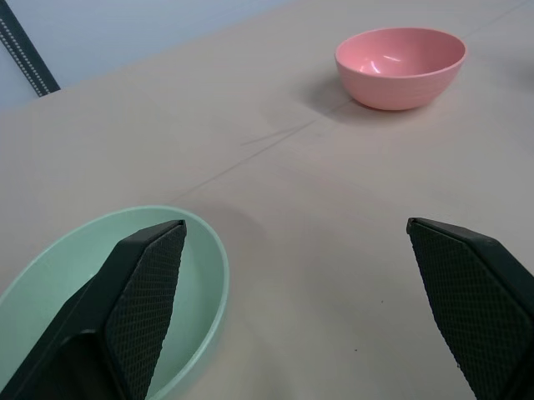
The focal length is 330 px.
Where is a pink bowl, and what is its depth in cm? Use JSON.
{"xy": [394, 68], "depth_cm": 41.9}
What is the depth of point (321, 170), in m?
0.32
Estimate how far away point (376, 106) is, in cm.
36.9
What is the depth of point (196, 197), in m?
0.32
